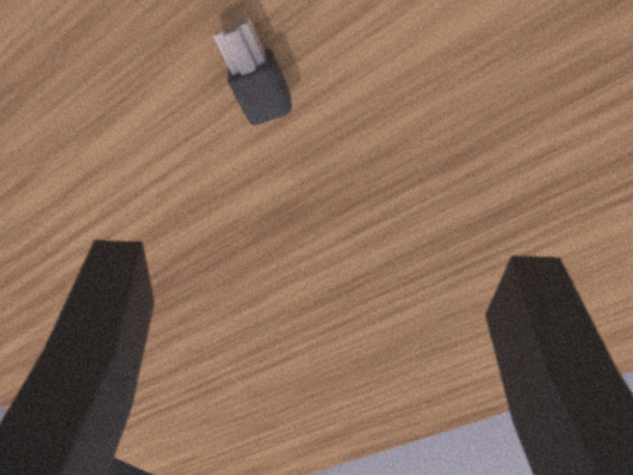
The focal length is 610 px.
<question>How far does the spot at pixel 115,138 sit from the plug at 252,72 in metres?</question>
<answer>0.065 m.</answer>
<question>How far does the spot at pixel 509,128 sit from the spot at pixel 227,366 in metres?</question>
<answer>0.200 m.</answer>
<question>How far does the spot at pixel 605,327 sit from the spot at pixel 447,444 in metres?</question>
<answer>2.059 m.</answer>
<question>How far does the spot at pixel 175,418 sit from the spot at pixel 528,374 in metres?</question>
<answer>0.328 m.</answer>
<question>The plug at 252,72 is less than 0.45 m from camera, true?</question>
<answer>Yep.</answer>
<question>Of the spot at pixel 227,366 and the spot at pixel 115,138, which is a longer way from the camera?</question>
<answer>The spot at pixel 227,366.</answer>
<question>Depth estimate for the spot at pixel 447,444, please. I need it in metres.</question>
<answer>2.238 m.</answer>
